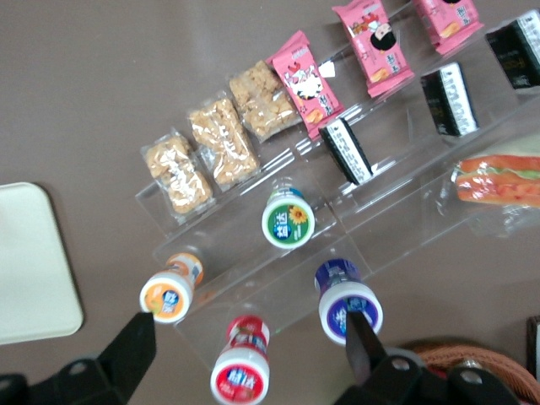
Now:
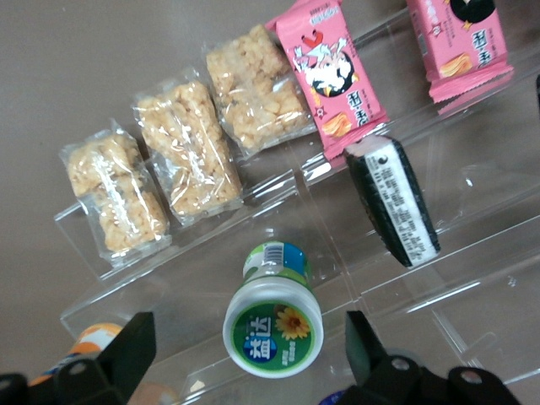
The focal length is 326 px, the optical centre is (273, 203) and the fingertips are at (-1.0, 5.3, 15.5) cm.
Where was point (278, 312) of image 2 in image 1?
[289, 209]
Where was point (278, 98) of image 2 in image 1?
[277, 103]
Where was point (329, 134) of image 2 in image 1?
[310, 122]
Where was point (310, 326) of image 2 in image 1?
[307, 215]
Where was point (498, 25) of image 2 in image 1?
[399, 50]
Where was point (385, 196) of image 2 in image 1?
[339, 147]
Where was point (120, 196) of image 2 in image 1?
[182, 174]
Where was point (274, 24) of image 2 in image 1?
[271, 60]
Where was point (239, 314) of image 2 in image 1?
[270, 213]
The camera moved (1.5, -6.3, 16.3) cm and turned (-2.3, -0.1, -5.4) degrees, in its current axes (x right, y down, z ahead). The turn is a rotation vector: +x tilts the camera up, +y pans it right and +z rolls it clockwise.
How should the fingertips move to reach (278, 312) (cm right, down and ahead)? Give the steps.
In image 1: (289, 209)
Lens distortion: small
With the camera's turn undone = (289, 209) rotated by (2.3, 0.1, 5.4) degrees = (290, 197)
Parallax in y = 197 − 312 = -115 px
Pixels from centre = 197 − 203 = -6 px
Depth = (focal length × move down − pixels from centre × move ahead) ÷ parallax = (326 × (-6.3) − (-6) × 16.3) ÷ (-115) = (-2053.8 − (-97.8)) ÷ (-115) = -1956 ÷ (-115) = 17.0 cm
Right of the camera = (x − centre x) × depth ÷ focal length = (278 − 273) × 17.0 ÷ 326 = 0.3 cm
Down from the camera = (y − centre y) × depth ÷ focal length = (312 − 203) × 17.0 ÷ 326 = 5.7 cm
Offset = (right, down, depth) − fingertips = (0.3, 5.7, 17.0) − (-1.0, 5.3, 15.5) = (1.3, 0.4, 1.5) cm
Between the fingers? maybe
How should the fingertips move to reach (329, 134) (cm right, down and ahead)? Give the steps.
In image 1: (310, 122)
Lens distortion: small
With the camera's turn undone = (310, 122) rotated by (2.3, 0.1, 5.4) degrees = (319, 112)
Parallax in y = 112 − 134 = -22 px
Pixels from centre = 112 − 203 = -91 px
Depth = (focal length × move down − pixels from centre × move ahead) ÷ parallax = (326 × (-6.3) − (-91) × 16.3) ÷ (-22) = (-2053.8 − (-1483.3)) ÷ (-22) = -570.5 ÷ (-22) = 25.9 cm
Right of the camera = (x − centre x) × depth ÷ focal length = (329 − 273) × 25.9 ÷ 326 = 4.4 cm
Down from the camera = (y − centre y) × depth ÷ focal length = (134 − 203) × 25.9 ÷ 326 = -5.5 cm
Offset = (right, down, depth) − fingertips = (4.4, -5.5, 25.9) − (-1.0, 5.3, 15.5) = (5.4, -10.8, 10.4) cm
Between the fingers? no
